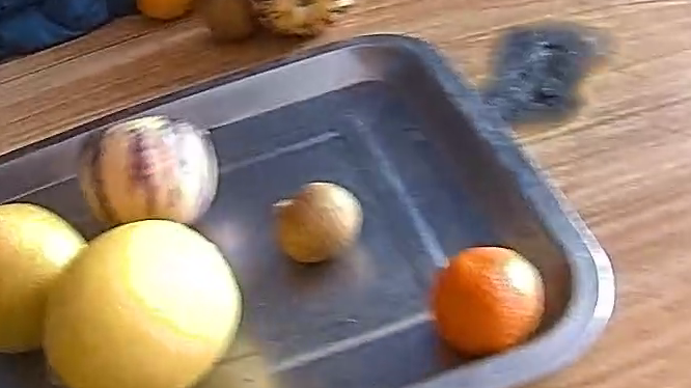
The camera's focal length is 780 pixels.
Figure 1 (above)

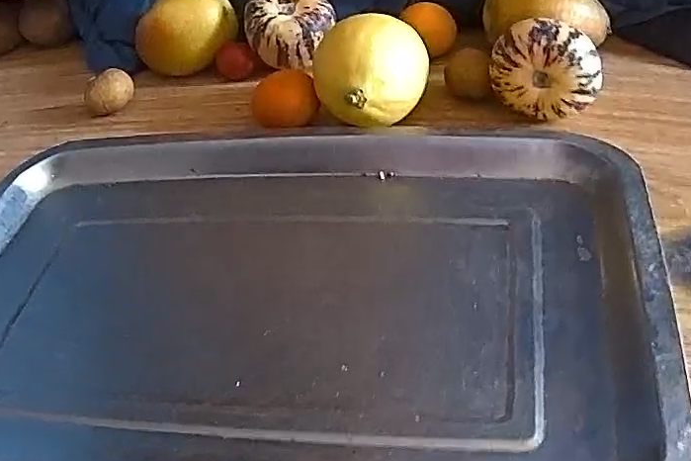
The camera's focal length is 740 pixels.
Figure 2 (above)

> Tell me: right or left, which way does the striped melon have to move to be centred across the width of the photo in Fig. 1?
right
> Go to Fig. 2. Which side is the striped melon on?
right
